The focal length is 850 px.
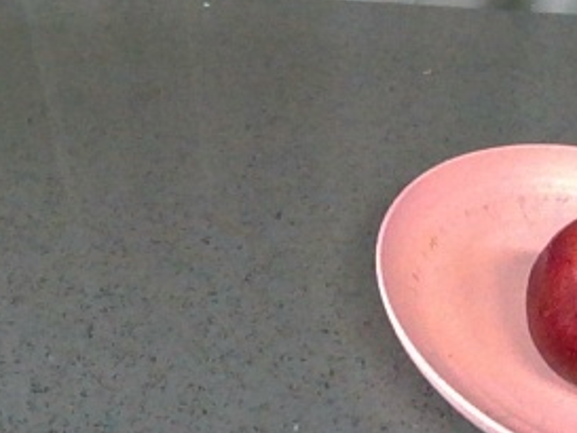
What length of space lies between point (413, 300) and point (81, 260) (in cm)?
17.5

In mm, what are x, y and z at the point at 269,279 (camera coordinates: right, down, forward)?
(-10, 32, 447)

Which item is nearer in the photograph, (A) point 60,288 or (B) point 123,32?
(A) point 60,288

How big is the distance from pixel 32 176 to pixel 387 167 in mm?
219

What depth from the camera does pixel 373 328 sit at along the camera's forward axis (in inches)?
16.67

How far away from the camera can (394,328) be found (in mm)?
424

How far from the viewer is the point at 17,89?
1.941 feet

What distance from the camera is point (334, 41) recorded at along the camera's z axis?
664 mm

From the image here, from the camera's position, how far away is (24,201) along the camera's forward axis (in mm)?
491

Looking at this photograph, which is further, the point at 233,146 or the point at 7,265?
the point at 233,146

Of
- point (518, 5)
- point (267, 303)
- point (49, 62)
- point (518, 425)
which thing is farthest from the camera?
point (518, 5)

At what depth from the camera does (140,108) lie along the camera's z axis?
0.575m

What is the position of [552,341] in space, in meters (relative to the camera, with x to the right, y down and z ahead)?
(0.113, 0.053, 0.379)

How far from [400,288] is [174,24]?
0.352 meters

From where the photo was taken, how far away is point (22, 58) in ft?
2.061

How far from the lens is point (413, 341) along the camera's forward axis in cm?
39.1

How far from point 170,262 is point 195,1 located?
1.119 ft

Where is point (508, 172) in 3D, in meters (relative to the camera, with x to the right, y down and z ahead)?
(0.127, -0.027, 0.499)

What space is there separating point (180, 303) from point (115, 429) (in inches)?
3.14

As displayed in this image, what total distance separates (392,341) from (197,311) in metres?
0.096

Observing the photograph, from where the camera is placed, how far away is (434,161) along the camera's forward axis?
53.8 cm

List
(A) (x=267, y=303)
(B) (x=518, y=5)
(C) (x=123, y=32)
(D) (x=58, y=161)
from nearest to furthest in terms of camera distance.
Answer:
1. (A) (x=267, y=303)
2. (D) (x=58, y=161)
3. (C) (x=123, y=32)
4. (B) (x=518, y=5)
